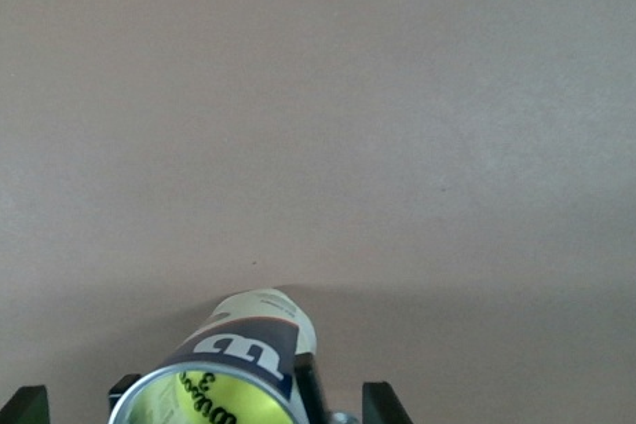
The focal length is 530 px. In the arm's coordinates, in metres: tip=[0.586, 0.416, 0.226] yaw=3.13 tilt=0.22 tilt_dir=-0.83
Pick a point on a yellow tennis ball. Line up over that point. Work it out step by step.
Yellow tennis ball: pixel (231, 412)
Where the gripper would land: (217, 377)
Error right in the image ≈ -0.002 m
Error up in the image ≈ -0.025 m
Image right, in the arm's axes = (cos(yaw), sin(yaw)) = (cos(3.13), sin(3.13)) = (-1.000, 0.012)
Image up, in the arm's axes = (-sin(yaw), cos(yaw)) = (-0.012, -1.000)
Move = error right × image right + error up × image up = -0.002 × (-1.000, 0.012) + (-0.025) × (-0.012, -1.000) = (0.002, 0.025) m
New position = tip + move = (0.586, 0.416) + (0.002, 0.025) = (0.588, 0.441) m
Distance to move = √(0.002² + 0.025²) = 0.025 m
Lined up before the move (within 0.02 m)? 0.025 ≥ 0.02, so no
